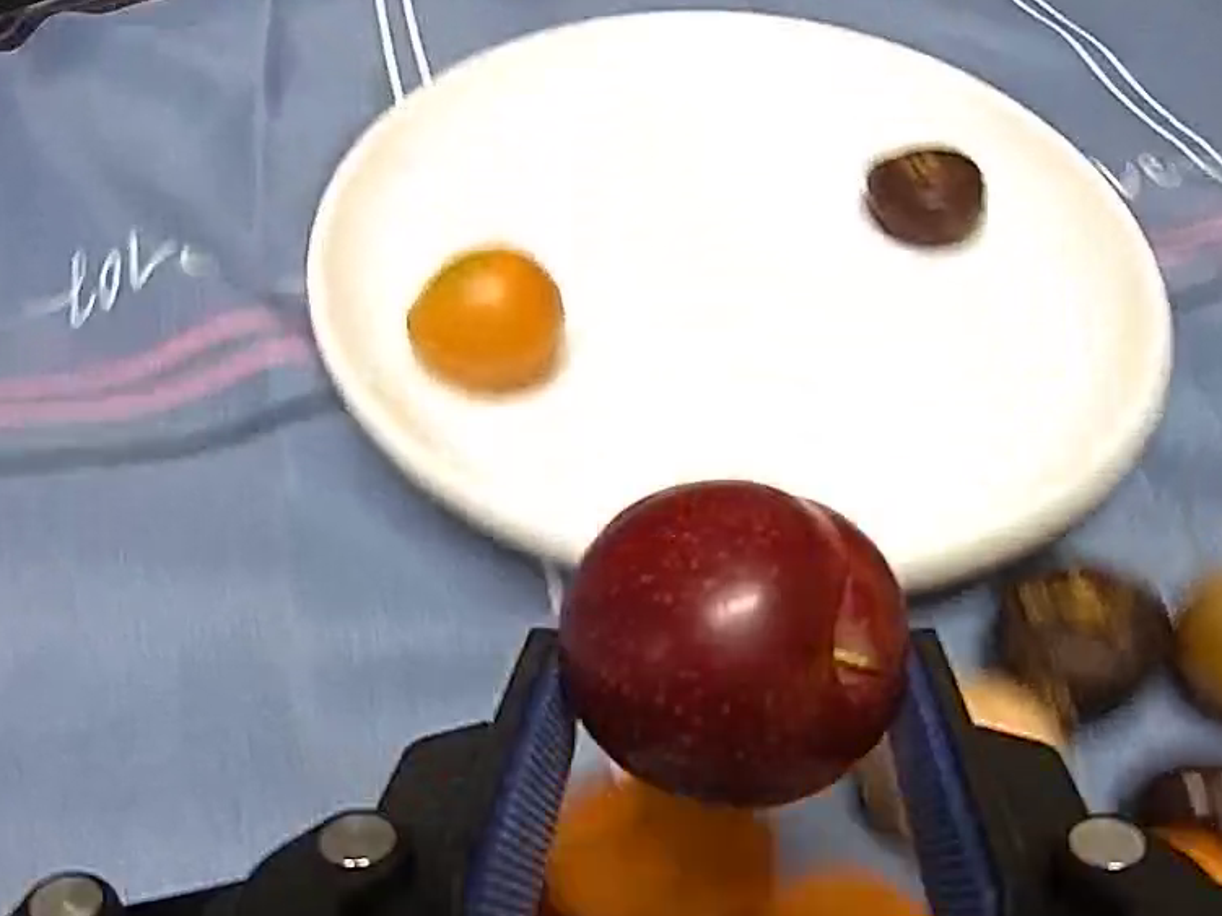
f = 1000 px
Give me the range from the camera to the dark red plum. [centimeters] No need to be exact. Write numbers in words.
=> Ten centimetres.
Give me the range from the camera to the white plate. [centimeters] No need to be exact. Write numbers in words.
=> Twenty-six centimetres.
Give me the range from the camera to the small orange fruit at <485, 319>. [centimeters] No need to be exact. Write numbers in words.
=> Twenty-five centimetres.
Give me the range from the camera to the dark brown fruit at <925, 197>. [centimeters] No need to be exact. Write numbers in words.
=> Thirty-two centimetres.
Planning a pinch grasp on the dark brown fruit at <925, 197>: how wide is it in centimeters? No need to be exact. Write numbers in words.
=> Four centimetres.
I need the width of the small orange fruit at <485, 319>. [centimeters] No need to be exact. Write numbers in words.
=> Four centimetres.
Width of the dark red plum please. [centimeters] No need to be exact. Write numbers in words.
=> Four centimetres.
